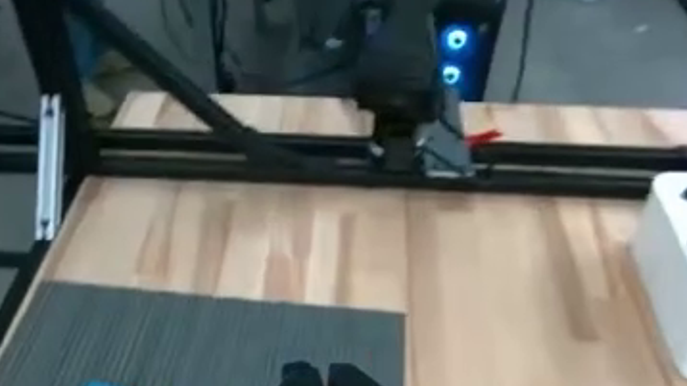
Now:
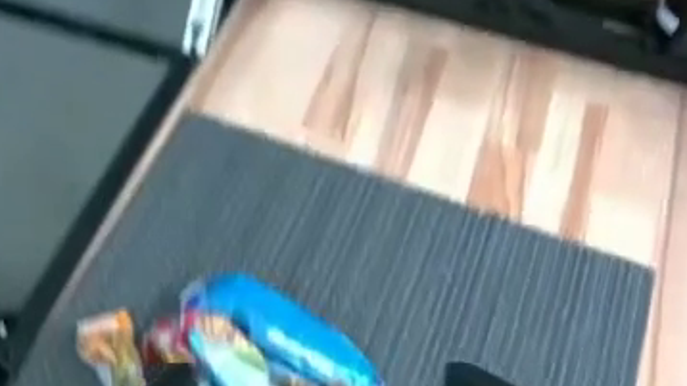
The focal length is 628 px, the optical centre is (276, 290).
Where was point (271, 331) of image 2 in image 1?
out of view
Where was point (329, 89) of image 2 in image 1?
[151, 244]
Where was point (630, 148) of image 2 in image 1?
[375, 237]
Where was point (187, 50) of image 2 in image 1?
[39, 238]
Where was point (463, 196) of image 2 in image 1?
[260, 295]
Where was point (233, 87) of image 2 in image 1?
[77, 258]
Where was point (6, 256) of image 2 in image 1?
out of view
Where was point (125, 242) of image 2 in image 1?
[4, 384]
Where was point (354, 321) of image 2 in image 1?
out of view
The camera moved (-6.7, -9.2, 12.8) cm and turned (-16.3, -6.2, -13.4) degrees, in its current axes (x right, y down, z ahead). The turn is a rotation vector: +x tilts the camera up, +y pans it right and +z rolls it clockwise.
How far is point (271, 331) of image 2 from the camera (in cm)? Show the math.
In image 1: out of view, so can't triangulate
Depth by eye ≈ 37.5 cm
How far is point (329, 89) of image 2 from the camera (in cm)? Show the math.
In image 1: (151, 244)
Lens distortion: small
With the camera's turn undone = (151, 244) rotated by (16.3, 6.2, 13.4) degrees = (250, 37)
Shift in x = 250 − 329 = -79 px
Pixels from centre = 250 − 276 = -26 px
Depth = (focal length × move right − pixels from centre × move ahead) ÷ shift = (628 × (-6.7) − (-26) × 12.8) ÷ (-79) = (-4207.6 − (-332.8)) ÷ (-79) = -3874.8 ÷ (-79) = 49.0 cm
